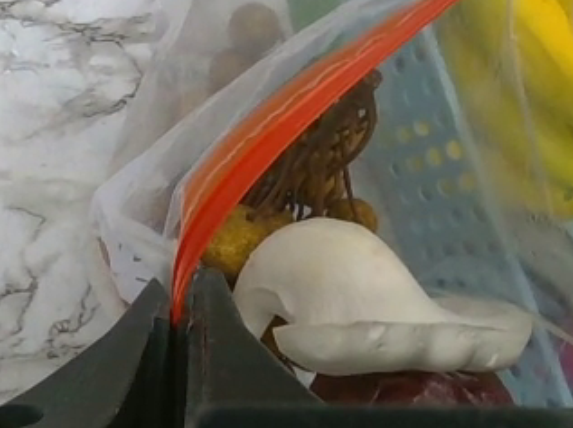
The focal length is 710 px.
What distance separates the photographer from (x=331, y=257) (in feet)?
0.69

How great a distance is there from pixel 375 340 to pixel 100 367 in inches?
4.58

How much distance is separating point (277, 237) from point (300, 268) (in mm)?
14

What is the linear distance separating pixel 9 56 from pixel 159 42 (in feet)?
0.23

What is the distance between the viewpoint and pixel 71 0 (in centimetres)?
31.8

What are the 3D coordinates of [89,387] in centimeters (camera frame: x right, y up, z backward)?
(-2.3, -2.1, -8.3)

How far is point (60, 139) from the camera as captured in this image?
30.7 cm

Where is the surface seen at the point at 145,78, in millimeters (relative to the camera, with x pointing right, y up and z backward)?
(-67, 64, -329)

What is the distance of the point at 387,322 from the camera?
197 mm

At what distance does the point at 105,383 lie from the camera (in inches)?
3.29

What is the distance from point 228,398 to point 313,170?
0.550ft

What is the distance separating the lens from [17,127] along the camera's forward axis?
29.9 centimetres

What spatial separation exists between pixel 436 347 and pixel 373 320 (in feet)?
0.06

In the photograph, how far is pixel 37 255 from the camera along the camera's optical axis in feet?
0.97

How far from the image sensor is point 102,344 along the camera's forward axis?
3.86 inches

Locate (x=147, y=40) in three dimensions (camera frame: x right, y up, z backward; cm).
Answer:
(-6.7, 8.3, -33.2)

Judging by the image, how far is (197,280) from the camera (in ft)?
0.43

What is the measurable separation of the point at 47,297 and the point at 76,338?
0.071 ft
